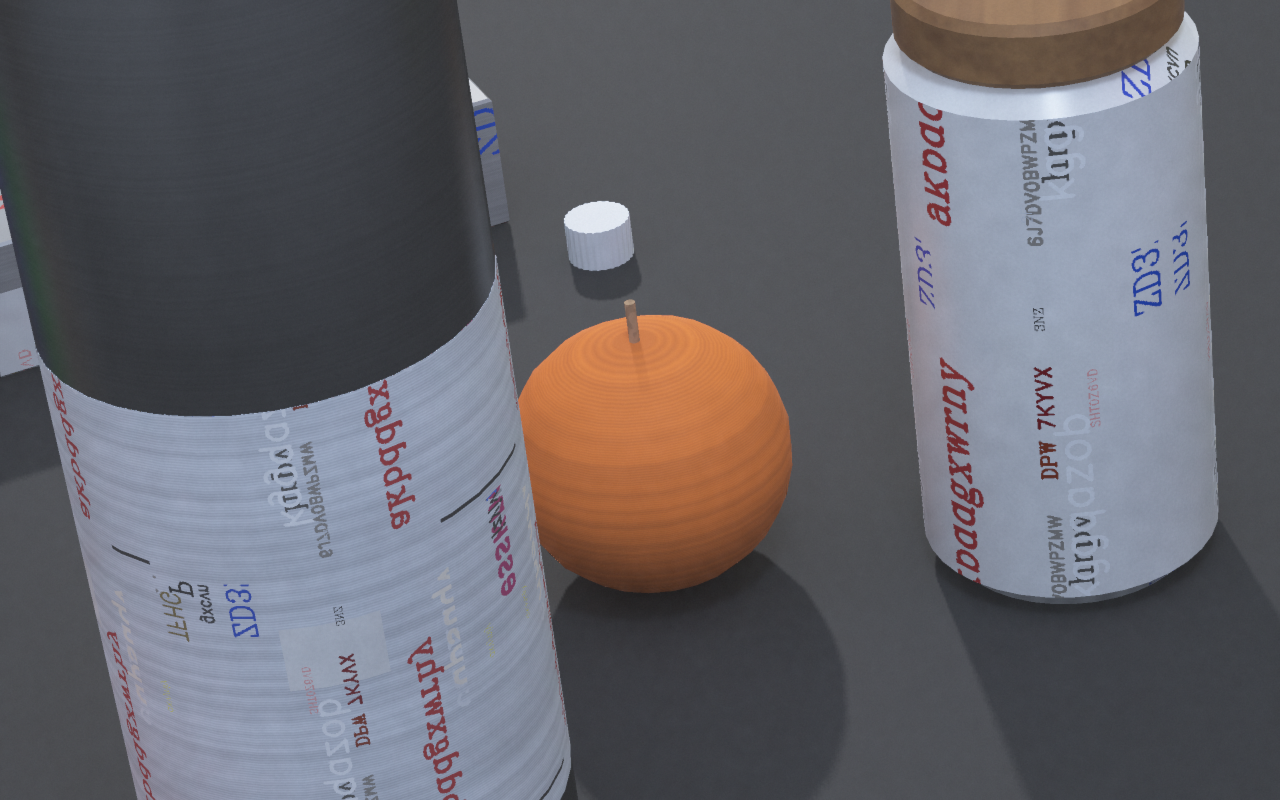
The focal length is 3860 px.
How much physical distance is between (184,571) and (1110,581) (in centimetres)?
24.8

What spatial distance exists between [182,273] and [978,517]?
0.255 meters

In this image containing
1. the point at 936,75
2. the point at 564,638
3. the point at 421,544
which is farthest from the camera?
the point at 564,638

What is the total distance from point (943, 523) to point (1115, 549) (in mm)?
41

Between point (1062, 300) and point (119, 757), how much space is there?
0.774 ft

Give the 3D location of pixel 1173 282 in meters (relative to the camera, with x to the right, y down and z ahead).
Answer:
(0.116, -0.026, 0.842)

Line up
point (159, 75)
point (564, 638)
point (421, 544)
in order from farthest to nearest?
point (564, 638) > point (421, 544) > point (159, 75)

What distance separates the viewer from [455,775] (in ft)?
2.435

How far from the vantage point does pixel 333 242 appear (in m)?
0.678

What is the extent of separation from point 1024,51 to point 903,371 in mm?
184

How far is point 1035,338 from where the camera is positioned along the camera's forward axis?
0.839 metres

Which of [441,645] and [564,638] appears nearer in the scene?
[441,645]

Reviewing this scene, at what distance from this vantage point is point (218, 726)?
730mm

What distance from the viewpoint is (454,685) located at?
733 mm

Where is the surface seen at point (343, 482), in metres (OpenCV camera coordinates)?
(-0.054, 0.015, 0.701)

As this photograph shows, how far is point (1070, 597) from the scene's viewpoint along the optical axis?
87.3cm

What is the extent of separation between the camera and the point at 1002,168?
819 millimetres

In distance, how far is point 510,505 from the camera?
28.96 inches

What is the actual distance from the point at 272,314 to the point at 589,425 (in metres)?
0.198

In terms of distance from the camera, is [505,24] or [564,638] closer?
[564,638]

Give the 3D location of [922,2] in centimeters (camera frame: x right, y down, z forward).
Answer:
(6.0, -8.4, 81.9)

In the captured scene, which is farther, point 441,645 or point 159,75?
point 441,645

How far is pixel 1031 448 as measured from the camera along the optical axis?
0.854m
